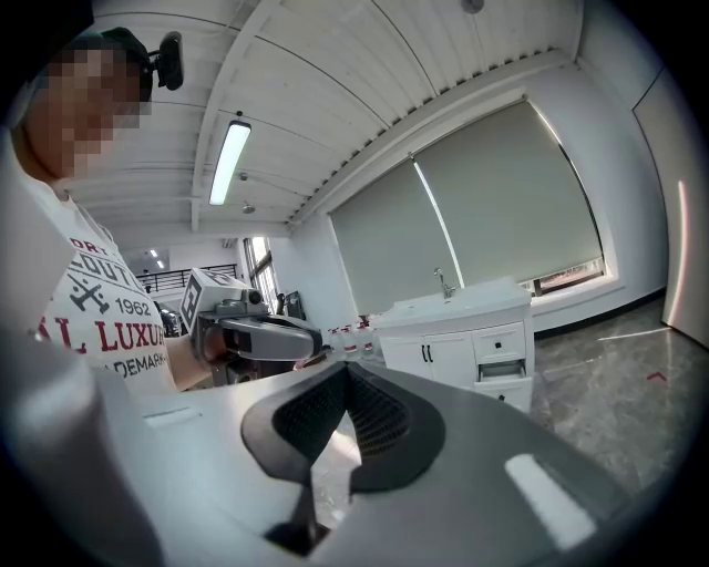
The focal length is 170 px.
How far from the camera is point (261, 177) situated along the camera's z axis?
205.2cm

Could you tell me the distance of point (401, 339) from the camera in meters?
1.136

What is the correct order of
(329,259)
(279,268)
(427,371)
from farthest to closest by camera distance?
(279,268), (329,259), (427,371)

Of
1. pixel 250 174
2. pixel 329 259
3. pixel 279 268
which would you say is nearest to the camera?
pixel 250 174

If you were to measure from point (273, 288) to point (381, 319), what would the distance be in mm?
4904

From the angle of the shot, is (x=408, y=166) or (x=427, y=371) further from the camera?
(x=408, y=166)

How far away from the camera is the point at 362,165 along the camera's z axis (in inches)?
85.93

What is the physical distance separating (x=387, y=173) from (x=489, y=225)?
1594mm

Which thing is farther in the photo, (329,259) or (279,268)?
(279,268)

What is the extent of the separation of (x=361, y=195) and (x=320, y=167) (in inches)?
31.14

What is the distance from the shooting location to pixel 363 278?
2820 mm

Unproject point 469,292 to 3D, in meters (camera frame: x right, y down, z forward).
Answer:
(0.912, 0.097, 1.158)

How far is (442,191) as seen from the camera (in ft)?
6.035

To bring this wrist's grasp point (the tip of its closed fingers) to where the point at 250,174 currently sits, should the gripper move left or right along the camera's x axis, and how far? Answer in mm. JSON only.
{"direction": "left", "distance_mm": 1431}

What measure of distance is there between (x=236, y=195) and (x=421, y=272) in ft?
9.978

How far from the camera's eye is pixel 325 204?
2943 mm

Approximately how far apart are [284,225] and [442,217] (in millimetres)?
3213

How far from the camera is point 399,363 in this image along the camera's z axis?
1170 mm

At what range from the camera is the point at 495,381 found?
742mm

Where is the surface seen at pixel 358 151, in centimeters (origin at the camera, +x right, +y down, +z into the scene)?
(8.0, -195.1, 214.7)

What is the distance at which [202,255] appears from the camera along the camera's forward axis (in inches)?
213.58

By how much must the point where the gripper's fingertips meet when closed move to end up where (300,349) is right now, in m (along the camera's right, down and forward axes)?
(-0.039, 0.008, 0.031)

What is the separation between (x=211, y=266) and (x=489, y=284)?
327.56 inches

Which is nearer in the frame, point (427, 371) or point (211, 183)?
point (427, 371)

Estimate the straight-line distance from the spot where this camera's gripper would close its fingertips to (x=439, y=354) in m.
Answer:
1.129

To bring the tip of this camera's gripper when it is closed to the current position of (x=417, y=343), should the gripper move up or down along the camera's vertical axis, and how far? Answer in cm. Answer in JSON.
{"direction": "down", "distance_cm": 38.3}

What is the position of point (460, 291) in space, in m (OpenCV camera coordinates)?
(0.896, 0.094, 1.256)
